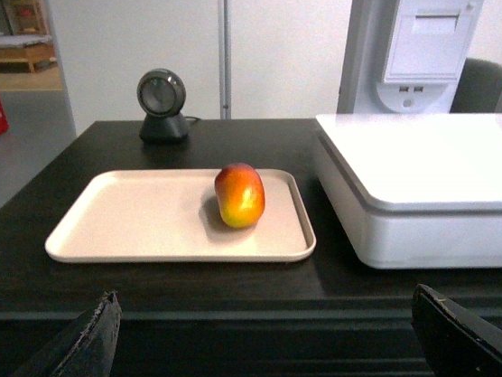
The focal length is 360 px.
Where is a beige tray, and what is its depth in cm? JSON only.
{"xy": [142, 226], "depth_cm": 45.3}
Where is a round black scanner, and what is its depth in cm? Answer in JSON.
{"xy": [161, 104], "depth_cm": 69.7}
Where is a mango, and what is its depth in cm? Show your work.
Pixel: (240, 195)
Endpoints: (218, 200), (264, 191)
Size in pixels = √((264 - 218)² + (200 - 191)²) = 47 px
Real size ≈ 5.6 cm
Depth = focal length × real size / size in pixels = 360 × 5.6 / 47 = 42.9 cm
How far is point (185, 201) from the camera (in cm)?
50.7
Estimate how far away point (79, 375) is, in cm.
7.0
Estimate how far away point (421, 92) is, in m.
0.604
